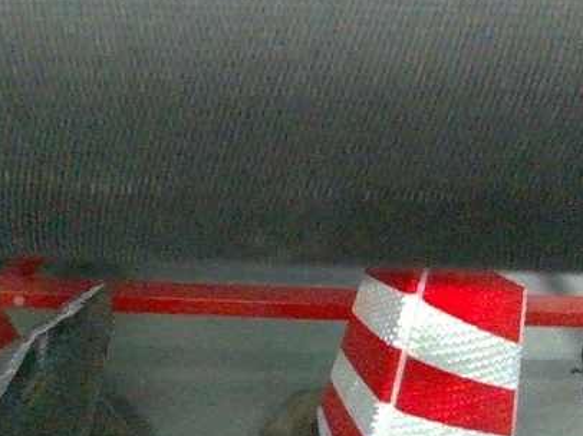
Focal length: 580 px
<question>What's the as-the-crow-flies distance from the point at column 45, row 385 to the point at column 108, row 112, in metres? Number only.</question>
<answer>0.059</answer>
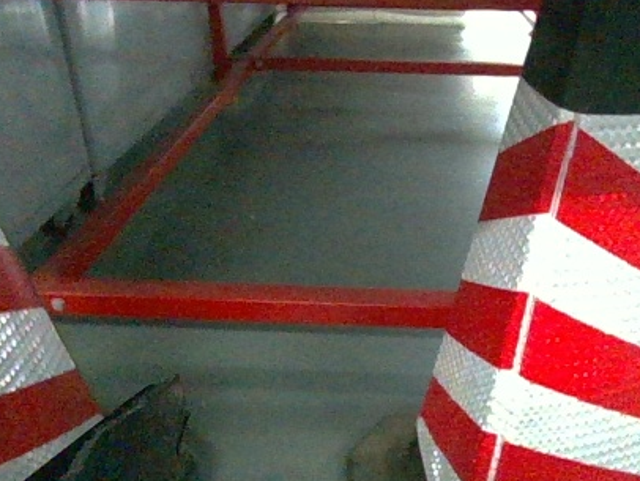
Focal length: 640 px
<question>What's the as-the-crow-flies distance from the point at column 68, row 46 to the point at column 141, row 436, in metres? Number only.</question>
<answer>1.212</answer>
